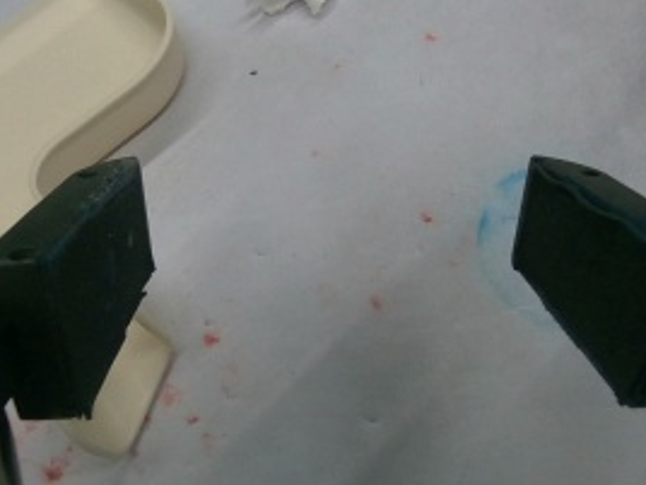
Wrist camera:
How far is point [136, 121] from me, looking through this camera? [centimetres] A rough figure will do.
~17 centimetres
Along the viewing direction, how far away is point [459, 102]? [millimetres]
~166 millimetres
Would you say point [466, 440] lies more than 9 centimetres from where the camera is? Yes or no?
yes
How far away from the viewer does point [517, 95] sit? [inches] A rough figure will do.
~6 inches
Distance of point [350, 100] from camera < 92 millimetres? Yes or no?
no
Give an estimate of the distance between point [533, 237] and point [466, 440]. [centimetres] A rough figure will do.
~5 centimetres
